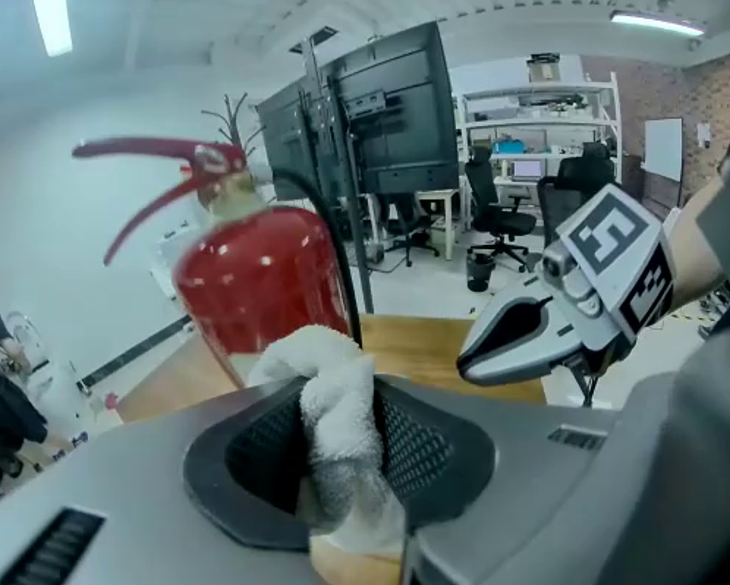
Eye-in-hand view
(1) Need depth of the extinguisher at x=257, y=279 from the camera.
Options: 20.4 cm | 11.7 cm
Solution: 11.7 cm
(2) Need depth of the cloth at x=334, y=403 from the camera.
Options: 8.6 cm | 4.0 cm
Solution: 8.6 cm
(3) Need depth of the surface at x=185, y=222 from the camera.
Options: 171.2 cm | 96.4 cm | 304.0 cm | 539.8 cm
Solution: 171.2 cm
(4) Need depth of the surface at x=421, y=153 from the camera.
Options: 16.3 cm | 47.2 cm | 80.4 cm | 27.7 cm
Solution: 80.4 cm
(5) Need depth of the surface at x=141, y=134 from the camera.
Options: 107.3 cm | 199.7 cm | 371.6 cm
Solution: 107.3 cm
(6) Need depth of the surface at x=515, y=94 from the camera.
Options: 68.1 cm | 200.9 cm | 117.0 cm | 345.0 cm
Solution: 200.9 cm
